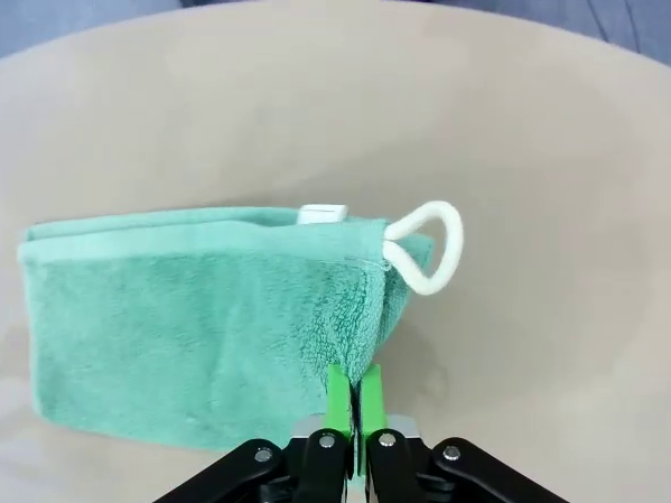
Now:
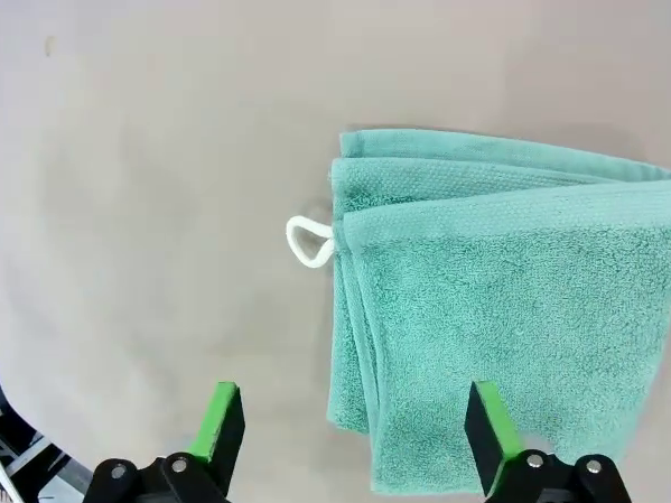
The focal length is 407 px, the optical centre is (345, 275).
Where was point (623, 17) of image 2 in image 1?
[158, 114]
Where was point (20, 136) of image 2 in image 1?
out of view
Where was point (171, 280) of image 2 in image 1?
out of view
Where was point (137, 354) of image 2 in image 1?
out of view
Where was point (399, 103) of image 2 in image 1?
[48, 208]
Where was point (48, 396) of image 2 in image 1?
out of view
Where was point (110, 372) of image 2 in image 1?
out of view
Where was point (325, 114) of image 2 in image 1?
[22, 220]
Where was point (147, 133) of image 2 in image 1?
out of view
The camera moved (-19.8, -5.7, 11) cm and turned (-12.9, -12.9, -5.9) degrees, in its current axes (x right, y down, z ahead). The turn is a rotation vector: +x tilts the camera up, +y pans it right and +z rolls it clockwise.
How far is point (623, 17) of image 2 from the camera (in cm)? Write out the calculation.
Match in image 1: (158, 114)
Lens distortion: too large to triangulate
Depth by eye ~ 13.4 cm
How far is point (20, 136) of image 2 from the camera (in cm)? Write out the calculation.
Match in image 1: out of view, so can't triangulate
Depth by eye ~ 28.1 cm
